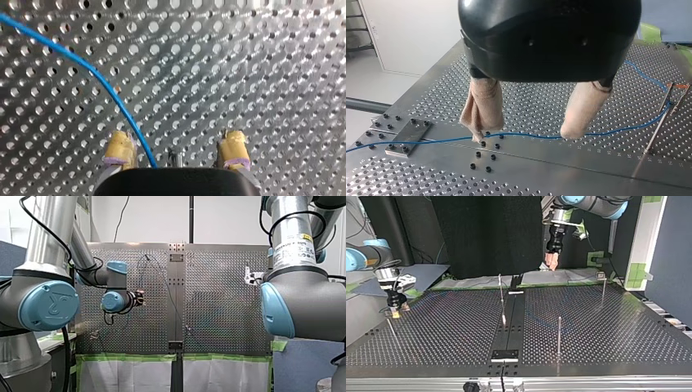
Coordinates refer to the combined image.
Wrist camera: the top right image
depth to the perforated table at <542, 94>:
671 millimeters
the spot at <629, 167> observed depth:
484 millimeters
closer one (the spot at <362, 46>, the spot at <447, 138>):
the spot at <447, 138>
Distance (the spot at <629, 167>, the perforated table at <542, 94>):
284 millimeters
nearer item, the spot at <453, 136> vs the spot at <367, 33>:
the spot at <453, 136>
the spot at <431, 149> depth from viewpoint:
498 millimeters
